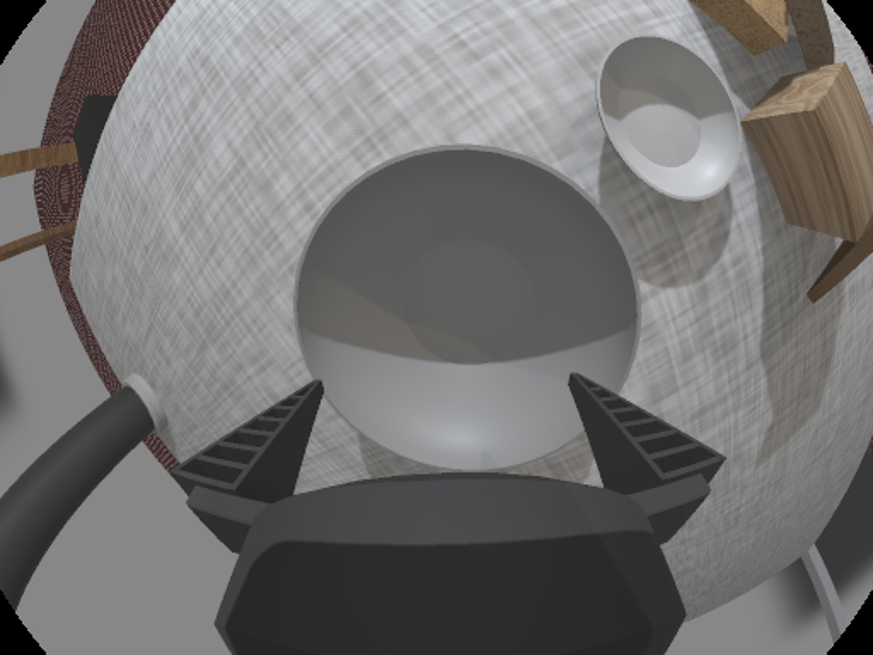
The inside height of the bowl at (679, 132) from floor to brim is 0.017 meters.
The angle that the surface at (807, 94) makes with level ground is 90 degrees.
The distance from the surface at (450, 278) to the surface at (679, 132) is 0.154 meters.
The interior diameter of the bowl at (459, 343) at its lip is 0.152 meters.
